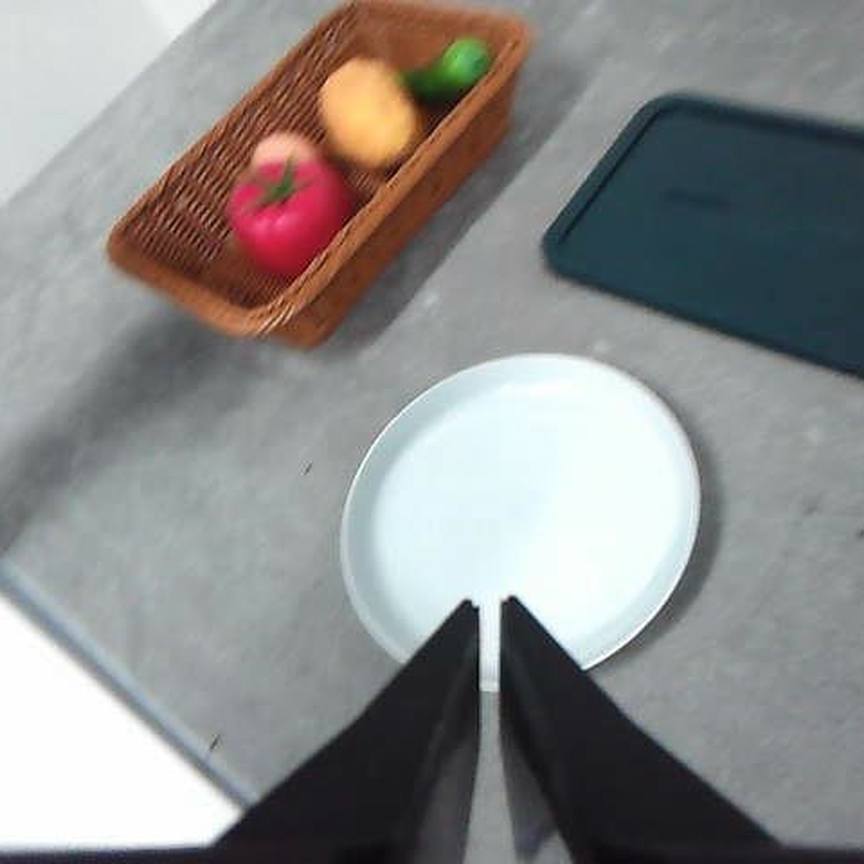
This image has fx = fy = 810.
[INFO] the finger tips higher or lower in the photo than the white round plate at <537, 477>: Lower
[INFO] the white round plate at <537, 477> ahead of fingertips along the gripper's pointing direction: 0.28 m
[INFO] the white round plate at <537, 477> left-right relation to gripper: Right
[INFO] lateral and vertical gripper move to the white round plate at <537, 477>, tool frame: Right: 0.03 m / down: 0.11 m
